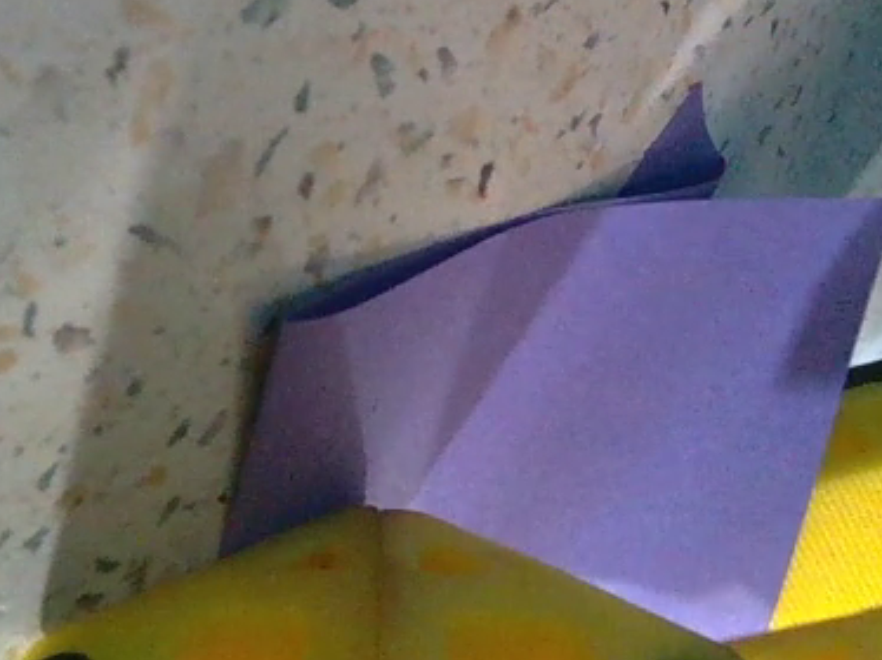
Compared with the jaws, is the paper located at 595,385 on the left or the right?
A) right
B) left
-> A)
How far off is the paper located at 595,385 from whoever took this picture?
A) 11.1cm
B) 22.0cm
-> A)
